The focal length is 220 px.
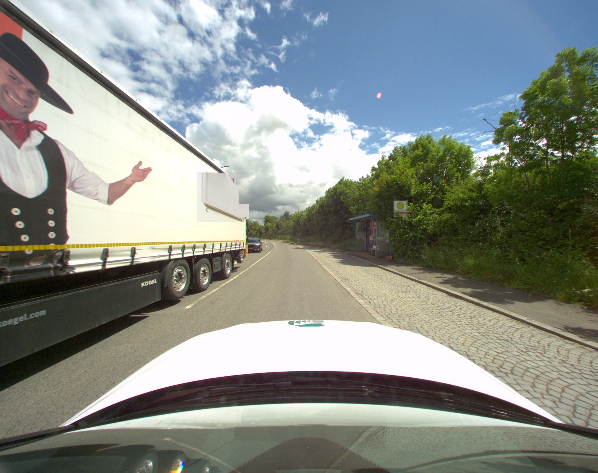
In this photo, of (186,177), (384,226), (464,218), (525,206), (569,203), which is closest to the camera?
(186,177)

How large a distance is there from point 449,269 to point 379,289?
15.7 feet

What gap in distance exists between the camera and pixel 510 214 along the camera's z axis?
9.19 meters

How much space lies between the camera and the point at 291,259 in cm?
1515

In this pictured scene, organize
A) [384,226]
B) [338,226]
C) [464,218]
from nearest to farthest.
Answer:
[464,218] < [384,226] < [338,226]

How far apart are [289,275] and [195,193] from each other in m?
4.55

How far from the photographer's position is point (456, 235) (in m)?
9.94

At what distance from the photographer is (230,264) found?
879 centimetres

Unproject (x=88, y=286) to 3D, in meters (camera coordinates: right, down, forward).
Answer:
(-3.30, 0.78, 3.45)

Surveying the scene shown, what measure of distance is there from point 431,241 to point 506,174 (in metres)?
4.22

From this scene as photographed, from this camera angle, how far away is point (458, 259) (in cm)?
899

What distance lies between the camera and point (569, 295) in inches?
203

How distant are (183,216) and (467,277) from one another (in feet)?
29.9

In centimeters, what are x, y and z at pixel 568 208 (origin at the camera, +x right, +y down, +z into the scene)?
(839, -84, 707)

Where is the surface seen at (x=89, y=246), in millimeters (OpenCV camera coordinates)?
(-2948, 152, 3085)

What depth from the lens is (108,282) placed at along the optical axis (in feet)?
12.9

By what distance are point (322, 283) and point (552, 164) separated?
7774 mm

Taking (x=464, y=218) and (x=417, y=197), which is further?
(x=417, y=197)

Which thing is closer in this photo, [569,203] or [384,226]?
[569,203]

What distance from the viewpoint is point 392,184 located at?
518 inches

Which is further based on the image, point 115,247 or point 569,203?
point 569,203

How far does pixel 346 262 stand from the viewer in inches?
506

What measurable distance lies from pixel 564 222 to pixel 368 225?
40.2 feet
